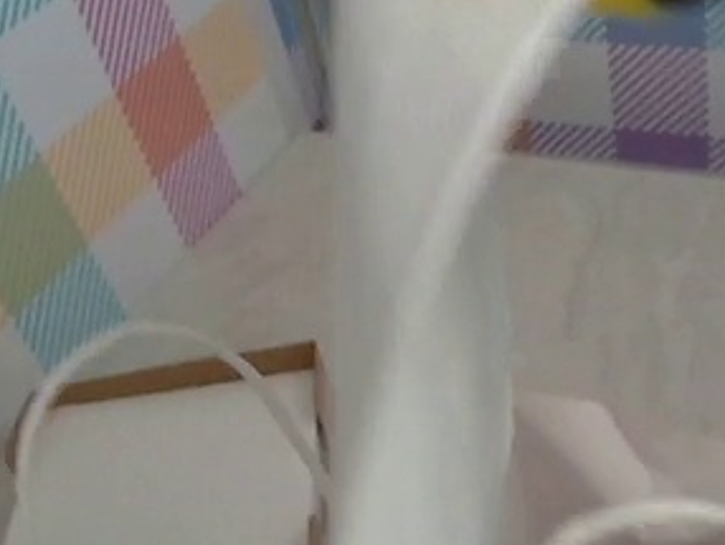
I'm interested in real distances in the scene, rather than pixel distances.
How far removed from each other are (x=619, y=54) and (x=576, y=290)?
0.251 m

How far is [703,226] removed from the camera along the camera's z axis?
2.505 ft

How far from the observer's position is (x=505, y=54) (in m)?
0.108

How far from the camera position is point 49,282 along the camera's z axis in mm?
777

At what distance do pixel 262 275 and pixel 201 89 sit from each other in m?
0.179

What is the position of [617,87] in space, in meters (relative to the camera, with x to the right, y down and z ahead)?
(0.232, -0.168, 0.892)

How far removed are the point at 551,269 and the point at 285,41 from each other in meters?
0.382

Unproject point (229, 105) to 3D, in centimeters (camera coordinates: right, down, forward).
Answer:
(-12.1, -15.4, 92.4)

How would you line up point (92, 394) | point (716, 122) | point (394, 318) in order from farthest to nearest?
point (716, 122)
point (92, 394)
point (394, 318)

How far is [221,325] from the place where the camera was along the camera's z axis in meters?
0.809

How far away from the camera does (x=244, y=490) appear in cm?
61.0

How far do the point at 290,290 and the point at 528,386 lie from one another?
0.233 m

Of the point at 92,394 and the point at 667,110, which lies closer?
the point at 92,394

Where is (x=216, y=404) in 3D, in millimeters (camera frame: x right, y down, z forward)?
(-97, 88, 675)

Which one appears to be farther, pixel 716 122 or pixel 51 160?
pixel 716 122

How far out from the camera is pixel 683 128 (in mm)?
882

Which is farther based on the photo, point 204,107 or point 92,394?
point 204,107

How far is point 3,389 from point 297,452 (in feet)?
0.869

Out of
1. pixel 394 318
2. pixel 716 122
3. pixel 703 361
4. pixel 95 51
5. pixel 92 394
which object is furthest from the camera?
pixel 716 122

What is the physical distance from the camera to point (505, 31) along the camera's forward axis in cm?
11.0

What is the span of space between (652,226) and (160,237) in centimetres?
41.4

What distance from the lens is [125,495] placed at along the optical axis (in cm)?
63.9

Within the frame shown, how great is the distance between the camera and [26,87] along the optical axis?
734 millimetres
